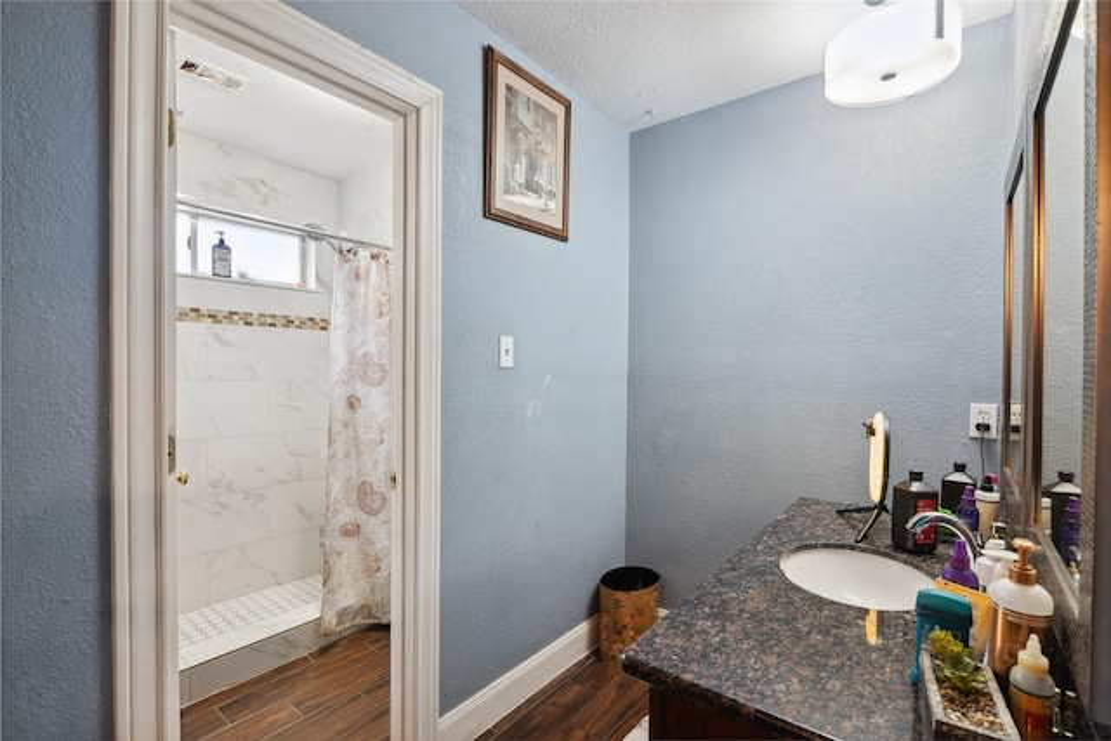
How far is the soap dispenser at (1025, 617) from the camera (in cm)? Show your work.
Edge pixels: (1014, 538), (1014, 664)
Actual size ≈ 15.9 cm
Size in the image = 664 - 538 = 126 px
Focal length ≈ 510 px
Depth = focal length × actual size / size in the image = 510 × 15.9 / 126 = 64.4 cm
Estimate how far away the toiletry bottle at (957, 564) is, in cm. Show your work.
Edge pixels: (961, 539), (961, 586)
Actual size ≈ 7.6 cm
Size in the image = 586 - 539 = 47 px
Depth = focal length × actual size / size in the image = 510 × 7.6 / 47 = 82.5 cm
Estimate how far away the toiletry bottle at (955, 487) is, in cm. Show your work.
Edge pixels: (966, 471), (939, 507)
Actual size ≈ 13.2 cm
Size in the image = √((966 - 939)² + (507 - 471)²) = 45 px
Depth = focal length × actual size / size in the image = 510 × 13.2 / 45 = 149.6 cm
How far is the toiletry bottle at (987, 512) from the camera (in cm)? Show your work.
Edge pixels: (985, 474), (989, 537)
Actual size ≈ 16.3 cm
Size in the image = √((989 - 985)² + (537 - 474)²) = 63 px
Depth = focal length × actual size / size in the image = 510 × 16.3 / 63 = 132.0 cm
